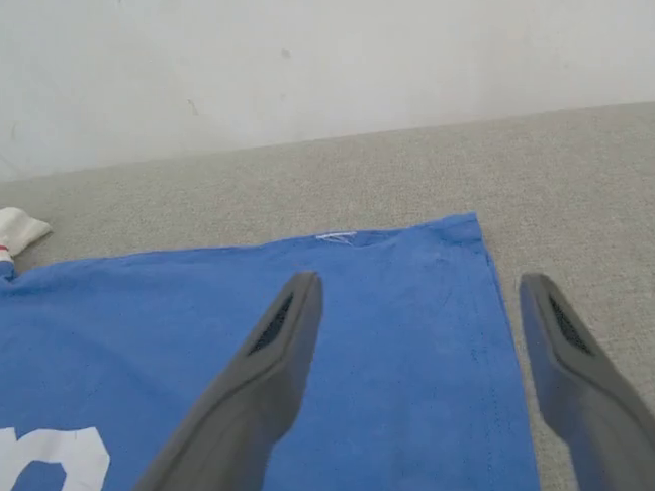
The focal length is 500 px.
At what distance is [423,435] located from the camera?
0.206 m

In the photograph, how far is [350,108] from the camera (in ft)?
1.968

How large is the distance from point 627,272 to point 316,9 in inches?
16.77

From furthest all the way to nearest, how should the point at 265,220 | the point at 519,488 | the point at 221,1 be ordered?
the point at 221,1, the point at 265,220, the point at 519,488

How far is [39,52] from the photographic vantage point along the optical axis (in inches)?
23.36

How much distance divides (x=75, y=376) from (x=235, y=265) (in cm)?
9.5

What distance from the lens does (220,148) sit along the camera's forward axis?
65.3 cm

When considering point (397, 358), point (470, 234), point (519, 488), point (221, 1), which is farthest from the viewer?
point (221, 1)

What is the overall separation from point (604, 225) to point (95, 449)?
28.4cm

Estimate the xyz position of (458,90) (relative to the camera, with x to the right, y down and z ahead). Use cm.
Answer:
(15.4, -18.5, 56.9)

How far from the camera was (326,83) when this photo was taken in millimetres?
582

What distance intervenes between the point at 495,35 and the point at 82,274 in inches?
17.96

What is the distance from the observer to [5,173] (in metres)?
0.709

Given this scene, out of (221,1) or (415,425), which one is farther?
(221,1)

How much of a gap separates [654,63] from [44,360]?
63.4cm

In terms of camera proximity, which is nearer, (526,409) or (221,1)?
(526,409)

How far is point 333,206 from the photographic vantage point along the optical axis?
0.351m

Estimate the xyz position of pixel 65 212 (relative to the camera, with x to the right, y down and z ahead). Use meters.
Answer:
(-0.204, -0.027, 0.436)

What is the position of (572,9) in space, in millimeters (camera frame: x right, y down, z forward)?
(264, -259, 494)

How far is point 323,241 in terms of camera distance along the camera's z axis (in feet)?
1.015

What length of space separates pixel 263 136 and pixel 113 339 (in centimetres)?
39.7

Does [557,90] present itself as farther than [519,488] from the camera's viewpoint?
Yes

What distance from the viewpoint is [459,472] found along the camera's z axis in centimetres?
19.3
